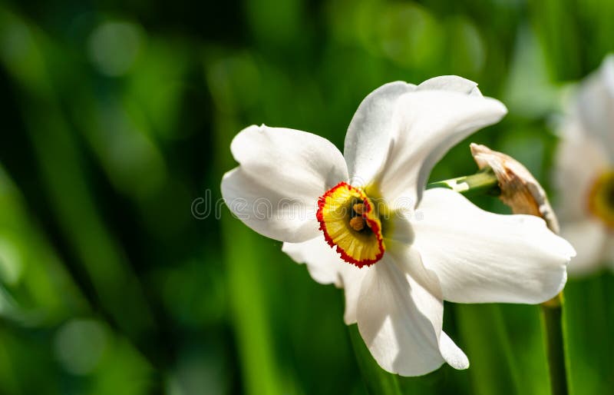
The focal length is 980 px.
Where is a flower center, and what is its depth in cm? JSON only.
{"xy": [351, 224], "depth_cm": 17.2}
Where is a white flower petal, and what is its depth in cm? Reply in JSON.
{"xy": [488, 251], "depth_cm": 15.3}
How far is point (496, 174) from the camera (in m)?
0.160
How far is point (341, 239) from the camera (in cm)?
17.1
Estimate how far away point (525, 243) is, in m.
0.150
